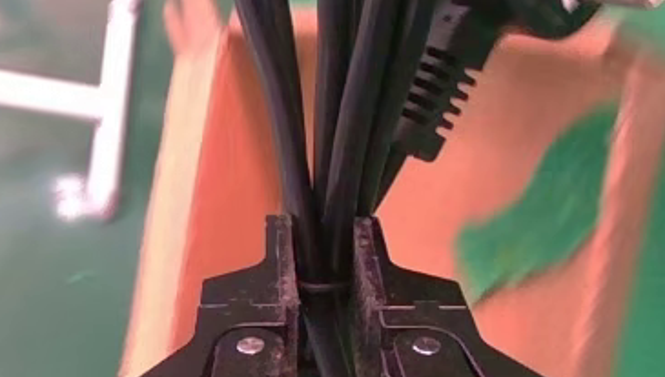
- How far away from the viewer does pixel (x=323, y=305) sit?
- roughly 0.160 m
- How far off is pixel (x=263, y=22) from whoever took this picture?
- roughly 0.155 m
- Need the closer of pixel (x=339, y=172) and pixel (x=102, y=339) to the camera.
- pixel (x=339, y=172)
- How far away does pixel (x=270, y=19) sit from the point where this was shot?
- roughly 0.155 m
